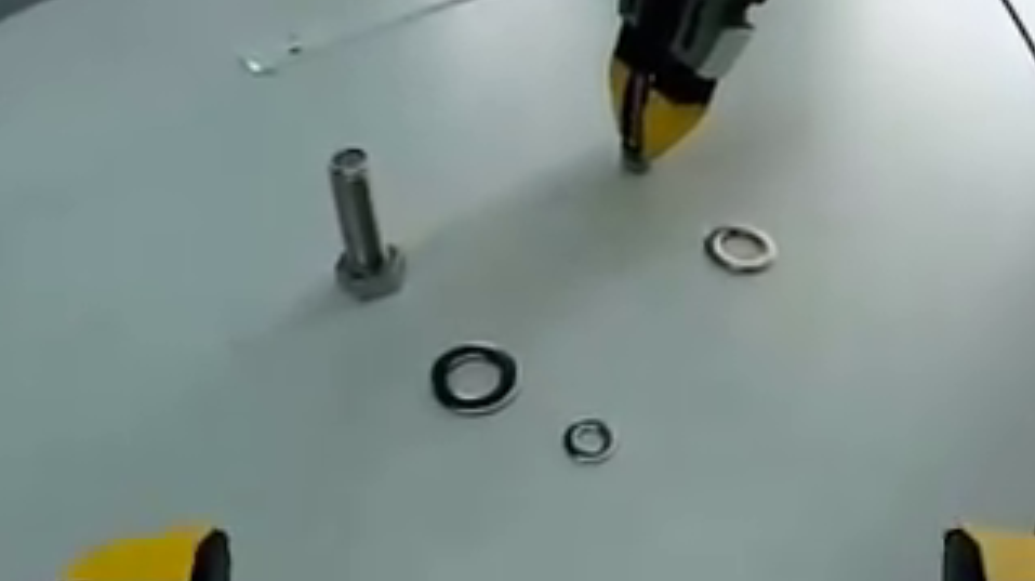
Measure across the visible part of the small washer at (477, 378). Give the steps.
Actual span ≈ 3.4 cm
Edge pixels: (433, 378), (517, 378)
Span in pixels = 517 - 433 = 84 px
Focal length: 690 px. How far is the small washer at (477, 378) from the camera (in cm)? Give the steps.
Depth = focal length * actual span / span in pixels = 690 * 3.4 / 84 = 27.9 cm
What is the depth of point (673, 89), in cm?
33.5
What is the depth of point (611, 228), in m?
0.348
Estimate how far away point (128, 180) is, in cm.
37.7
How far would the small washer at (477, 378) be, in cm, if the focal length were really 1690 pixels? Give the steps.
Depth = focal length * actual span / span in pixels = 1690 * 3.4 / 84 = 68.4 cm
